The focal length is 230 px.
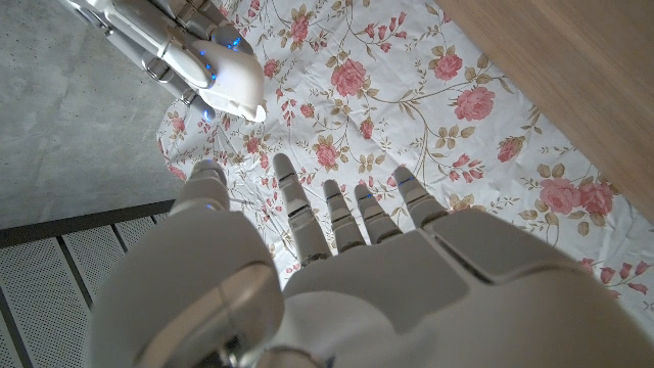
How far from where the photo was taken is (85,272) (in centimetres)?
108.1

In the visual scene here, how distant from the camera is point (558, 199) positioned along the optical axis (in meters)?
0.401

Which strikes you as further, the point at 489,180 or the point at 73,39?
the point at 73,39

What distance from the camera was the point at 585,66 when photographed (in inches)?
10.50

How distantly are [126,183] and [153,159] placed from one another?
18.8 cm

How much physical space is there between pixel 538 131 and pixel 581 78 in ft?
0.467

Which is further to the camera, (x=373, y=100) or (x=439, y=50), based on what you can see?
(x=373, y=100)

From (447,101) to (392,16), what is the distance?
0.697 feet

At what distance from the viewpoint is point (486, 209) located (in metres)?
0.445

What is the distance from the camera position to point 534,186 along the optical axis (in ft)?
1.350

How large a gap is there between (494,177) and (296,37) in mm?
564

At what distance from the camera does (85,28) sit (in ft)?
2.078

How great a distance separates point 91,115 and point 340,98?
3.007 feet

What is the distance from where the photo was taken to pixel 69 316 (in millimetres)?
985

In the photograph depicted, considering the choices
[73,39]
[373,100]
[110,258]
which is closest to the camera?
[373,100]

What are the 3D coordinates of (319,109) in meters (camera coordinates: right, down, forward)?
(-0.006, -0.193, 0.600)

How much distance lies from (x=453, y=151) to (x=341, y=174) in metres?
0.253

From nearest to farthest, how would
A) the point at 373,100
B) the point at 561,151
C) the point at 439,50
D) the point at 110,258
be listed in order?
the point at 561,151, the point at 439,50, the point at 373,100, the point at 110,258

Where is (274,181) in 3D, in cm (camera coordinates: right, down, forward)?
(-14.1, -2.1, 67.5)

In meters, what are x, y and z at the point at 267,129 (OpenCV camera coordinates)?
(-0.161, -0.163, 0.672)

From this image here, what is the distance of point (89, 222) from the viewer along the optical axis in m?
1.186

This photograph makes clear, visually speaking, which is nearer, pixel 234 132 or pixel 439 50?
pixel 439 50

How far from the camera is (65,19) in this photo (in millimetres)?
598
